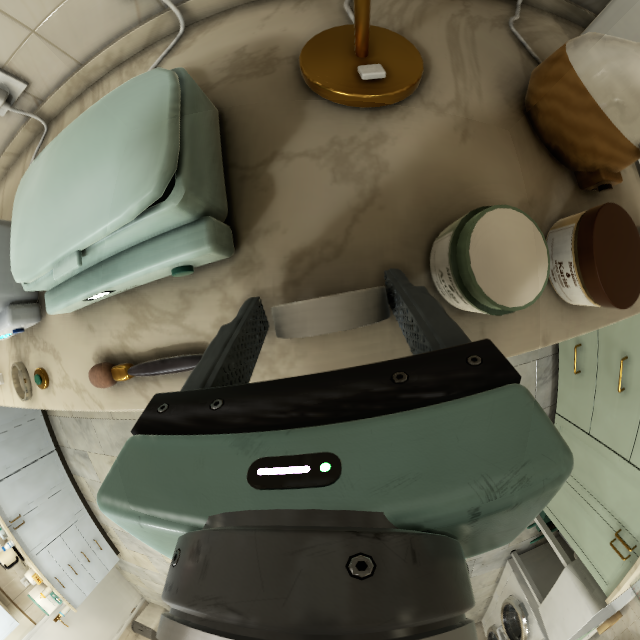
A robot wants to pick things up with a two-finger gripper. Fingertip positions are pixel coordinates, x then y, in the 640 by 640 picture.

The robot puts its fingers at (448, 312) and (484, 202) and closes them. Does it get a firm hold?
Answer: Yes

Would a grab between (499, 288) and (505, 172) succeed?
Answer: No

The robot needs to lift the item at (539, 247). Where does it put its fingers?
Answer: [[467, 197], [496, 328]]

